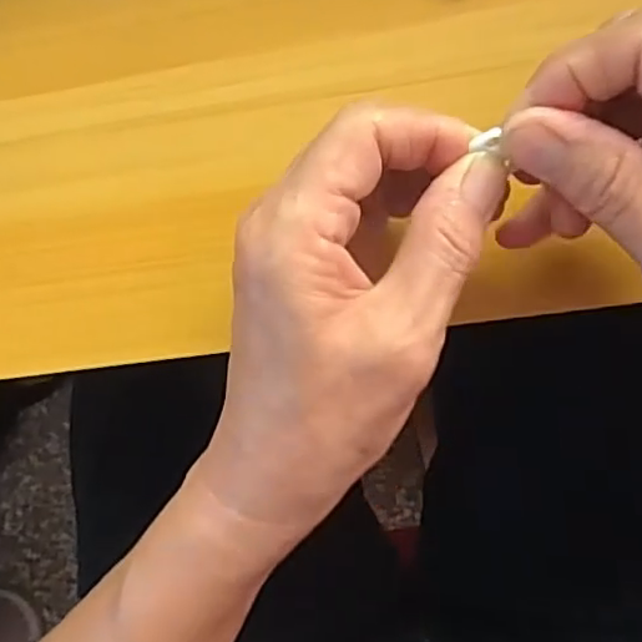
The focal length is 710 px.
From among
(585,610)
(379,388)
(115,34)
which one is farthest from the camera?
(585,610)

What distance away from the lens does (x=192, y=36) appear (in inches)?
10.75

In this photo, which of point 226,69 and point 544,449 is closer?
point 226,69

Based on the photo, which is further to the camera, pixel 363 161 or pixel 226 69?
pixel 226 69

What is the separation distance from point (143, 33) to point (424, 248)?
15.3cm

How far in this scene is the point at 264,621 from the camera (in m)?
0.40

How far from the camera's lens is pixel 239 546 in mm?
218

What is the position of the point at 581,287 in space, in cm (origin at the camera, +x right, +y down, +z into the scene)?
(9.4, -1.3, 26.6)

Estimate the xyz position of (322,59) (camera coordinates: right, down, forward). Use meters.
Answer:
(0.000, -0.103, 0.274)

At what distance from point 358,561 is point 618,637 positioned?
13.3 centimetres

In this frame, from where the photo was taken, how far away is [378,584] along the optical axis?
41.0cm

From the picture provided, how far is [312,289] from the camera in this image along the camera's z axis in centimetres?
19.6

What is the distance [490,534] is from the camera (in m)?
0.41

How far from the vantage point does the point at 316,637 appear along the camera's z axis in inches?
15.71

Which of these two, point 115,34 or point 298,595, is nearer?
point 115,34

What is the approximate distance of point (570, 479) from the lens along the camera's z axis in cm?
40.2

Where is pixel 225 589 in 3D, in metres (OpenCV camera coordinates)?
(-0.030, 0.083, 0.225)

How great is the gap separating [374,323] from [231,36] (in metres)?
0.14

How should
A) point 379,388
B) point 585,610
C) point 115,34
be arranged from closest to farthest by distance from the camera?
point 379,388, point 115,34, point 585,610

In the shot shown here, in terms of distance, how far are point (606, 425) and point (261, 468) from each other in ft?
0.82

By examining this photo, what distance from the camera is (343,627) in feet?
1.32

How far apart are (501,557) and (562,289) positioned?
19.6 centimetres

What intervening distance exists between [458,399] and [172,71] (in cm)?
24.9
